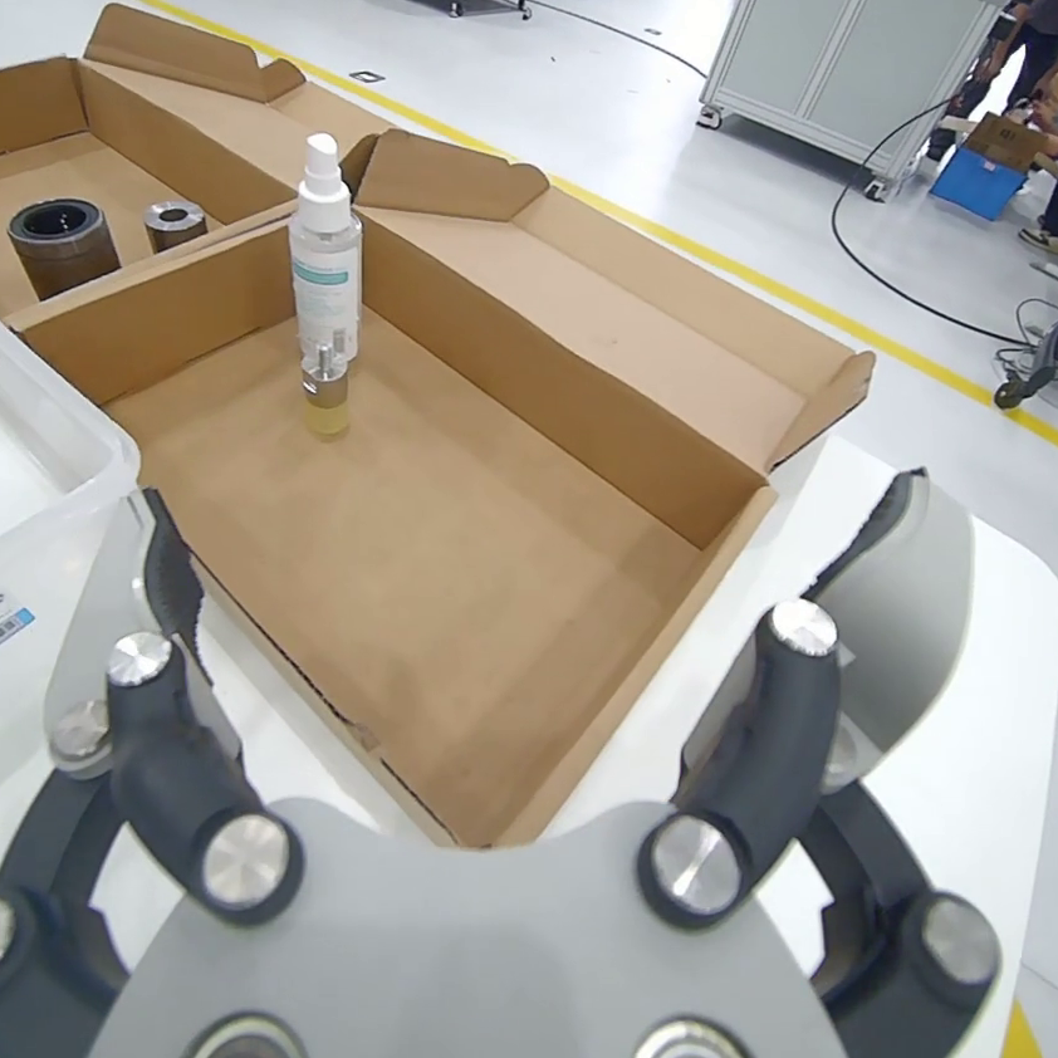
Jaw opening for the bottle seen at (323, 251)?
Answer:
The true width of the bottle seen at (323, 251) is 0.039 metres.
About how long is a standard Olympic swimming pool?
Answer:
50 metres
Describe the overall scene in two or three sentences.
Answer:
A two-jawed gripper reaches over a white table holding open cardboard boxes, with a translucent plastic bin at the left. The nearer box has a spray bottle and a small metal-and-yellow object in it, while the other holds two metal cylinders. Behind the table is a pale, shiny floor with a yellow line, a grey wheeled cabinet and some people at the far right.
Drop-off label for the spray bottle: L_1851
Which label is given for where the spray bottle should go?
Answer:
The spray bottle should go to L_1851.
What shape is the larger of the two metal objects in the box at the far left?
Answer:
It is a hollow cylinder.
how long is the bottle seen at (323, 251)
Answer:
Along its longest axis, the bottle seen at (323, 251) measures 0.110 metres.
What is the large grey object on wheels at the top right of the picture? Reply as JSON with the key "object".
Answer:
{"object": "cabinet"}
